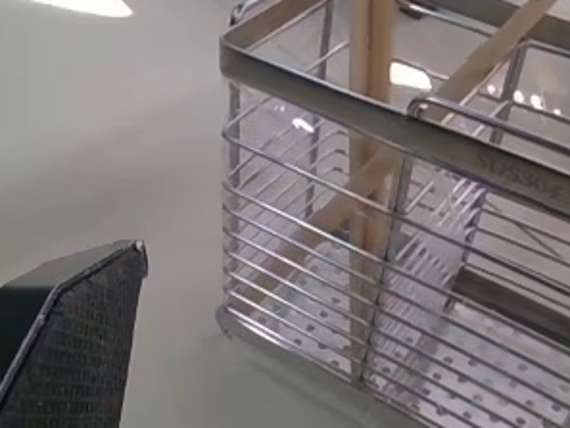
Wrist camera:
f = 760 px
Which is the far one, pixel x=91, y=304 or pixel x=331, y=350? -> pixel x=331, y=350
Distance of pixel x=371, y=373 from the lens (centimetres)? -> 29
I'm trying to figure out how much farther back pixel x=371, y=413 is than pixel x=108, y=361. Any idea (centimetres)? -> 20
Report the depth value at pixel x=544, y=190. (Unit: centimetres) -> 17
How far into the scene is pixel x=81, y=365, counting from the camera (centimetres)? -> 8
